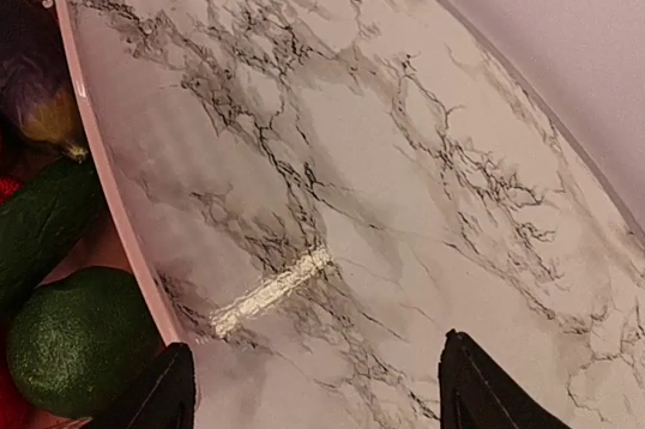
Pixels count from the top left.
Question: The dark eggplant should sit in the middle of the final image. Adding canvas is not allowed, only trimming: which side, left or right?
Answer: right

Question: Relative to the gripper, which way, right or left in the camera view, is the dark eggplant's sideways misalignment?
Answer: left

